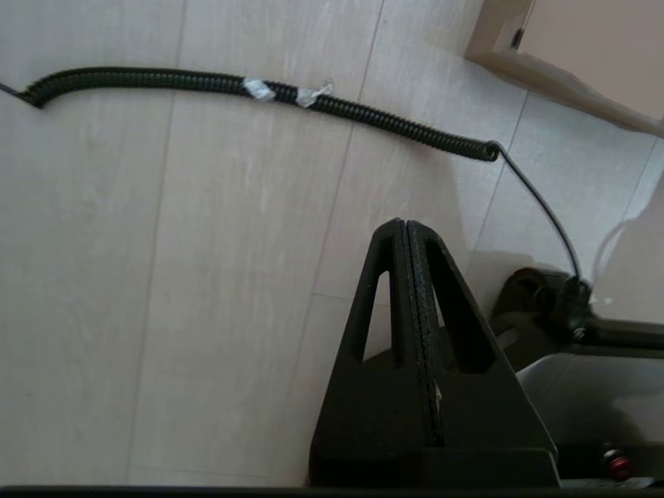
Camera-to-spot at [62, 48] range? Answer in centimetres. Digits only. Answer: 52.2
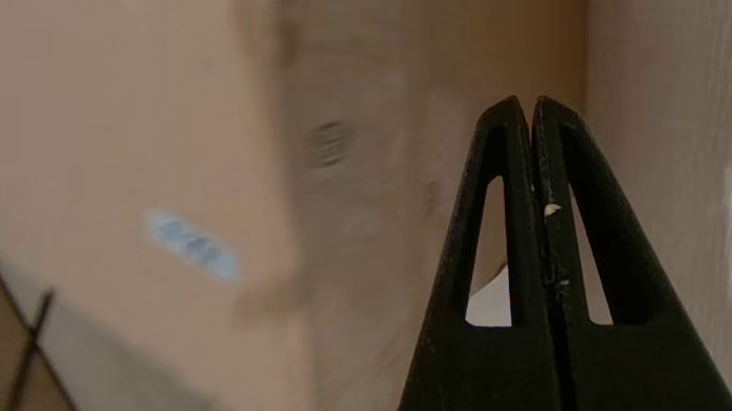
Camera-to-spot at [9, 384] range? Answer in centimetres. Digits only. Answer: 127.5
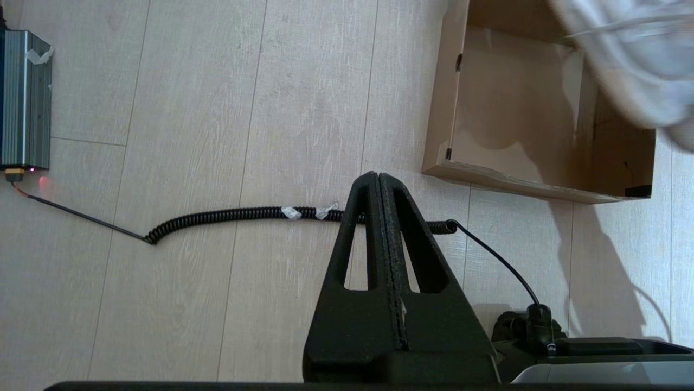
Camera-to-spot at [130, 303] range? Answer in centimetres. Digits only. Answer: 61.1
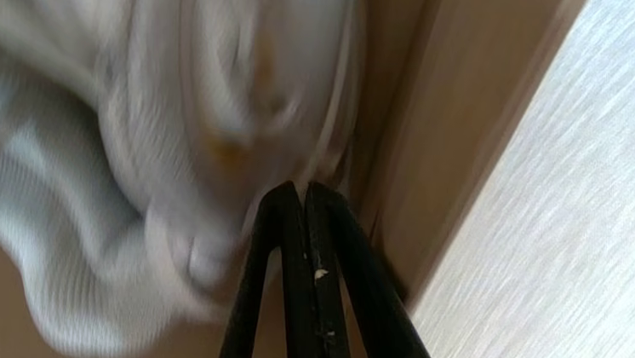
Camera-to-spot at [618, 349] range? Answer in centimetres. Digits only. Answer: 26.8
